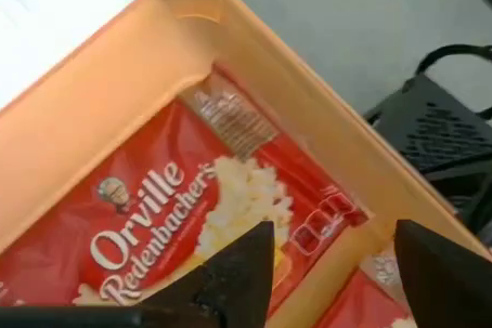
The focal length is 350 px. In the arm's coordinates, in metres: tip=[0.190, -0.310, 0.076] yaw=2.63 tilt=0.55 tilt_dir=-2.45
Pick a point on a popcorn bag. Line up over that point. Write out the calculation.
Popcorn bag: pixel (209, 173)
Spot straight below the gripper: (294, 231)
Gap right in the picture ≈ -0.040 m
Gap up in the picture ≈ 0.027 m
Picture right, in the arm's axes = (cos(yaw), sin(yaw)) = (cos(2.63), sin(2.63)) = (-0.872, 0.490)
Picture up, in the arm's axes = (-sin(yaw), cos(yaw)) = (-0.490, -0.872)
Move = gap right × picture right + gap up × picture up = -0.040 × (-0.872, 0.490) + 0.027 × (-0.490, -0.872) = (0.022, -0.043) m
New position = tip + move = (0.190, -0.310) + (0.022, -0.043) = (0.212, -0.353) m
Length of the move = √(0.022² + (-0.043)²) = 0.048 m
Lined up to begin with (within 0.02 m)? 0.048 ≥ 0.02, so no
